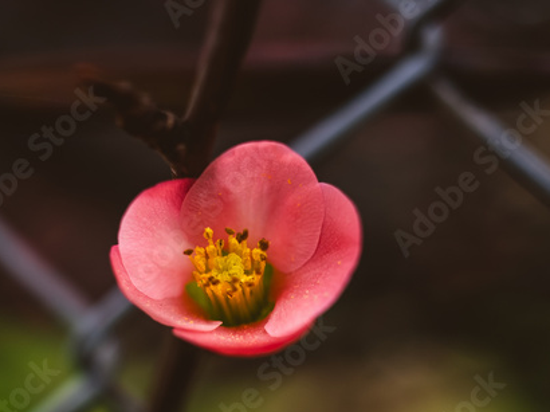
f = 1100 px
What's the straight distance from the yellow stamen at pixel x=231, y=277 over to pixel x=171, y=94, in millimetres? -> It comes to 60 mm.
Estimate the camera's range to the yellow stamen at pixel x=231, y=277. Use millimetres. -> I'd say 161 mm.
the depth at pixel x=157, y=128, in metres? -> 0.132 m.
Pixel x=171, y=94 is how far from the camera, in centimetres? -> The camera is 20.9 cm from pixel x=171, y=94.
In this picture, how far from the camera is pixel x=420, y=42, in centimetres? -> 22.1 cm or so.
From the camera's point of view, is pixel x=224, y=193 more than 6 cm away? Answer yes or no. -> Yes
